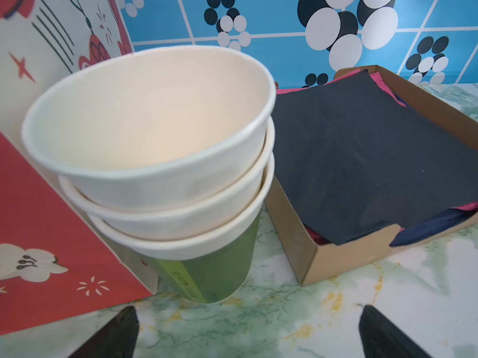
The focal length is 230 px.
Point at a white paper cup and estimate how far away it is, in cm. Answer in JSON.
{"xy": [150, 127], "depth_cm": 12.5}
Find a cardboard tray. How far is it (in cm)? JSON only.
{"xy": [317, 261], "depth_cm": 15.2}
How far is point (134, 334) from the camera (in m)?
0.10
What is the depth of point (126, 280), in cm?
15.2
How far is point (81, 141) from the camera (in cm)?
9.2
